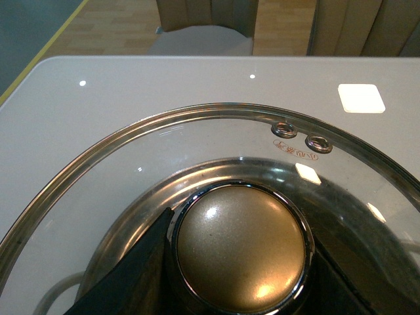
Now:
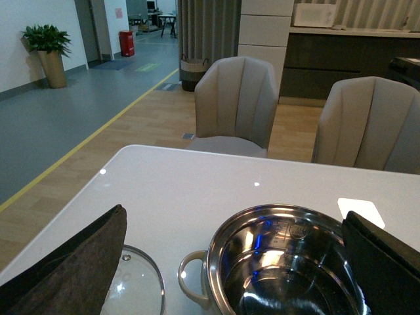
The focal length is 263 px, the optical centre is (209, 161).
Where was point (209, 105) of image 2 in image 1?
out of view
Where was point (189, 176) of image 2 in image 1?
[129, 97]
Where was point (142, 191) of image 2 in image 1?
[60, 130]
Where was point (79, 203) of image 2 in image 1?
out of view
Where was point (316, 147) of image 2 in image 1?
[314, 30]
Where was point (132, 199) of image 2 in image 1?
[47, 143]
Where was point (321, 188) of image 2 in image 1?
[315, 96]
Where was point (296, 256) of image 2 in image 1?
hidden
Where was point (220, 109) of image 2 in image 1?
out of view
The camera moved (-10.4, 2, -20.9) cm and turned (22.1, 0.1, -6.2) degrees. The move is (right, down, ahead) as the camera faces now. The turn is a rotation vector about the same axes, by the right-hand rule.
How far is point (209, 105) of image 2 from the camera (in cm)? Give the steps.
In image 1: out of view, so can't triangulate
Estimated depth: about 154.6 cm
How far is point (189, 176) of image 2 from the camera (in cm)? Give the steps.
In image 1: (129, 97)
Lens distortion: small
Corrected for the turn = (129, 97) rotated by (-22.1, -0.1, 6.2) degrees = (132, 192)
Disparity in x = 132 - 189 = -57 px
Pixels from centre = 132 - 209 = -77 px
Depth = (focal length * move right - pixels from centre * move ahead) / disparity = (263 * (-10.4) - (-77) * (-20.9)) / (-57) = (-2735.2 - 1609.3) / (-57) = -4344.5 / (-57) = 76.2 cm
